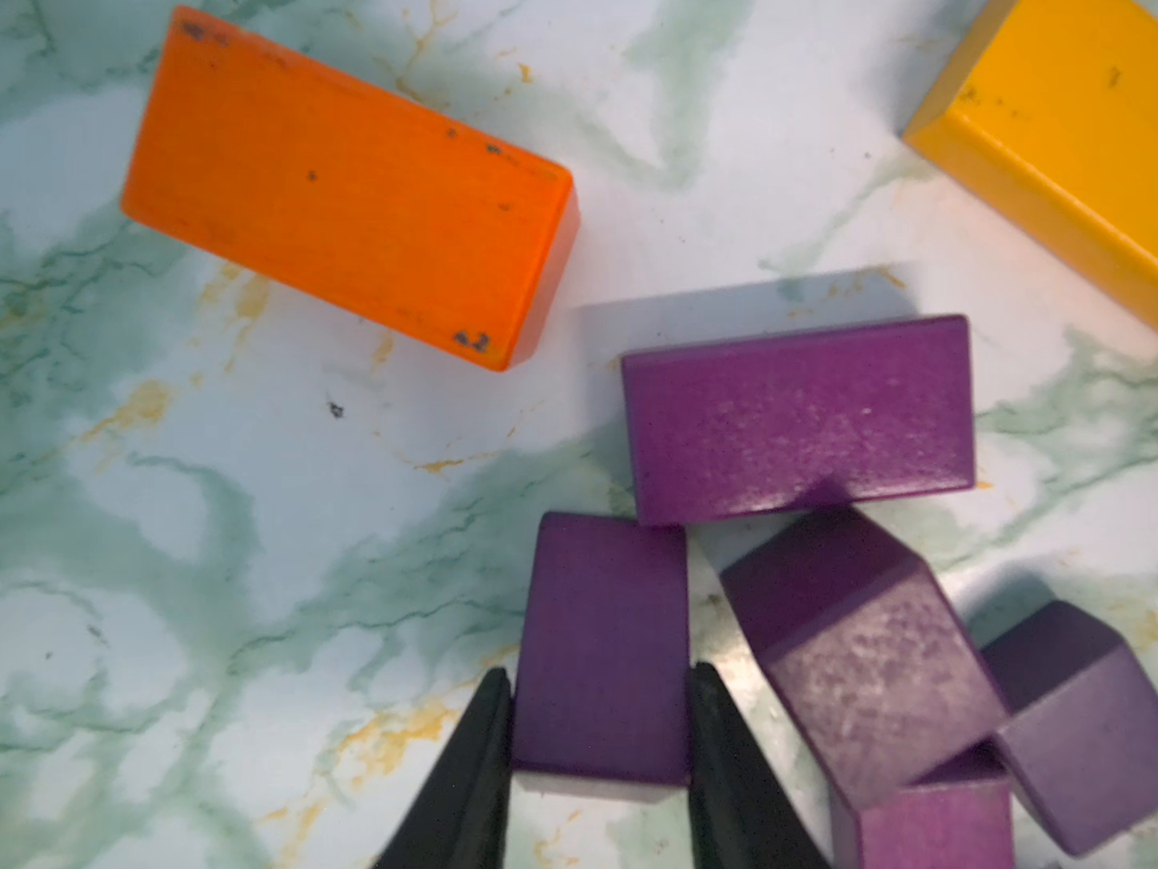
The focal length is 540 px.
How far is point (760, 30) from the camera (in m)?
0.10
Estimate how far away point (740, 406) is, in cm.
9.3
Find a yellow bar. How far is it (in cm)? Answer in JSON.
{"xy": [1083, 120], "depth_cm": 8.8}
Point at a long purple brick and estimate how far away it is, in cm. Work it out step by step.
Position in the image: (875, 670)
Endpoints: (779, 697), (945, 599)
Size in pixels = sqrt((945 - 779)^2 + (697 - 599)^2) = 193 px
True size: about 2.9 cm
Depth = focal length * true size / size in pixels = 540 * 2.9 / 193 = 8.1 cm
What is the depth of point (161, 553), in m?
0.11
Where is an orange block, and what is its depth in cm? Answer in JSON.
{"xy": [293, 170], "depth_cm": 7.5}
